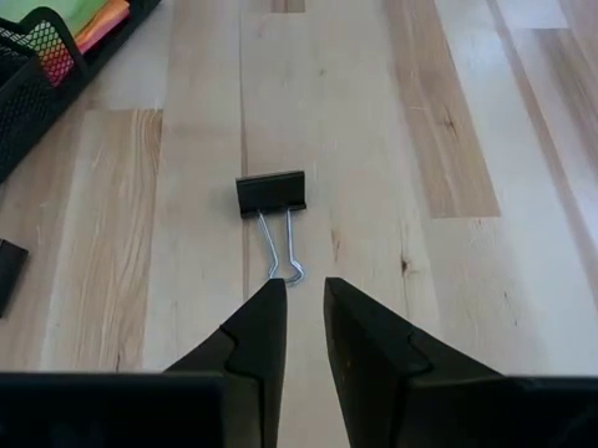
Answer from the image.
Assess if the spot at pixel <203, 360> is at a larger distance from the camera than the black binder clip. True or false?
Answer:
false
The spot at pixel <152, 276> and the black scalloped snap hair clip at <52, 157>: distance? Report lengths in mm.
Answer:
black scalloped snap hair clip not visible
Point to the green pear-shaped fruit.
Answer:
no green pear-shaped fruit in this image
